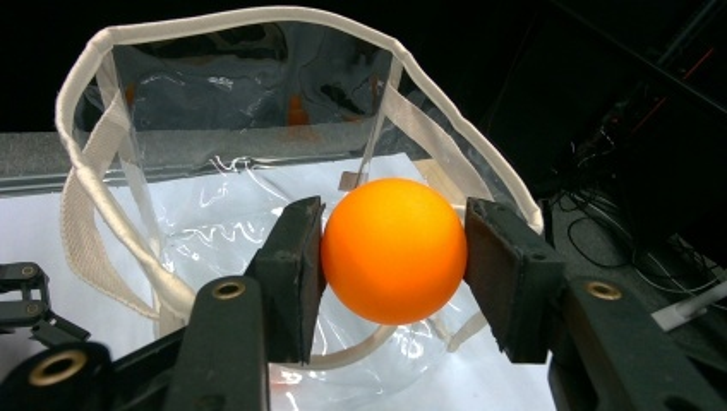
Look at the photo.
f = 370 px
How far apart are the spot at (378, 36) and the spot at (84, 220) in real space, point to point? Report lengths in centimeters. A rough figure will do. 23 cm
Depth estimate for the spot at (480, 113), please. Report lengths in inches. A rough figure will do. 57 in
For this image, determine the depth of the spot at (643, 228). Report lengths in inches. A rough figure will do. 57 in
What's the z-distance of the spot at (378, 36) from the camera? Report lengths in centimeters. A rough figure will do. 29 cm
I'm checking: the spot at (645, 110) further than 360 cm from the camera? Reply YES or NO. NO
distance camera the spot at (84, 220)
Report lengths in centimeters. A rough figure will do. 19 cm
